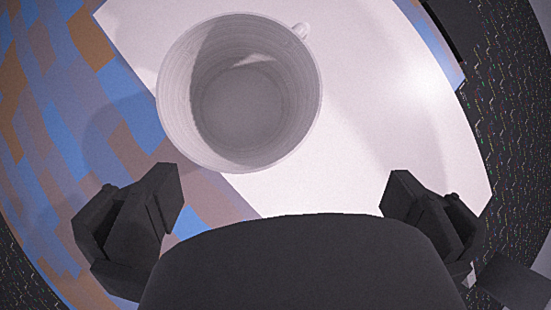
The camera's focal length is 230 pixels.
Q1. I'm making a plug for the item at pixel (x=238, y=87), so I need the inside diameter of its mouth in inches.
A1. ~3.7 inches

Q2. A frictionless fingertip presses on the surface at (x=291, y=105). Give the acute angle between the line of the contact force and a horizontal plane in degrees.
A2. ~6 degrees

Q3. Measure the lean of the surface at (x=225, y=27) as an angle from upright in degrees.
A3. ~2 degrees

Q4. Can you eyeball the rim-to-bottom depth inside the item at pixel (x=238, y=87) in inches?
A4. ~4.0 inches

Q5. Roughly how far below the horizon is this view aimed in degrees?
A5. ~81 degrees

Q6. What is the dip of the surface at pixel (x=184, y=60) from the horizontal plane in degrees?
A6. ~87 degrees

